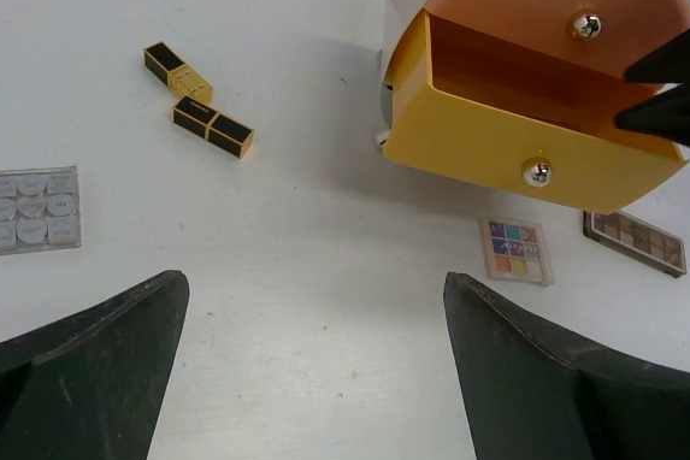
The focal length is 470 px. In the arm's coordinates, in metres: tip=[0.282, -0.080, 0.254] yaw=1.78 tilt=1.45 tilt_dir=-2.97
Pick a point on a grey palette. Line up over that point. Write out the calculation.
Grey palette: pixel (33, 208)
Spot straight below the gripper: (227, 417)
Offset right in the picture ≈ -0.171 m
Offset up in the picture ≈ 0.144 m
Picture right, in the arm's axes = (cos(yaw), sin(yaw)) = (cos(1.78), sin(1.78)) = (-0.208, 0.978)
Picture up, in the arm's axes = (-sin(yaw), cos(yaw)) = (-0.978, -0.208)
Move = offset right × picture right + offset up × picture up = -0.171 × (-0.208, 0.978) + 0.144 × (-0.978, -0.208) = (-0.105, -0.197) m
New position = tip + move = (0.282, -0.080) + (-0.105, -0.197) = (0.177, -0.277) m
Distance to move = √((-0.105)² + (-0.197)²) = 0.223 m
Lined up before moving (within 0.02 m)? 0.223 ≥ 0.02, so no
